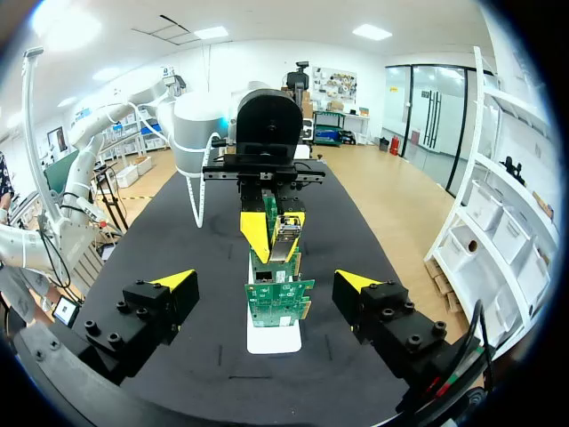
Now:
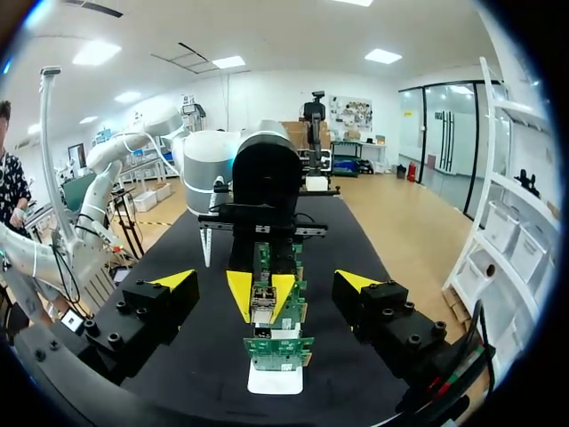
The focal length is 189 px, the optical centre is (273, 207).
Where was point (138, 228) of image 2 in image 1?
[121, 203]
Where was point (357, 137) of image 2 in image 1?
[340, 108]
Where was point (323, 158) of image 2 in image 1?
[305, 127]
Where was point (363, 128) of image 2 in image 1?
[346, 100]
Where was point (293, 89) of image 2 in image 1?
[277, 59]
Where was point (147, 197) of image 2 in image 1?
[128, 171]
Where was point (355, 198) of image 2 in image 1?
[337, 167]
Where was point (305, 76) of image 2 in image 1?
[289, 47]
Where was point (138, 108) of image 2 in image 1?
[116, 85]
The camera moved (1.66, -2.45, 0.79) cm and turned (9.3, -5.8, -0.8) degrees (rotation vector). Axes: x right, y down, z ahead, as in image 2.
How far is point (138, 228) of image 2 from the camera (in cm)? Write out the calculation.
Match in image 1: (121, 203)
Lens distortion: too large to triangulate
Depth by eye ~ 222.4 cm
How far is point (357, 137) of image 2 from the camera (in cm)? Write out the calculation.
Match in image 1: (340, 108)
Lens distortion: too large to triangulate
Depth by eye ~ 390.3 cm
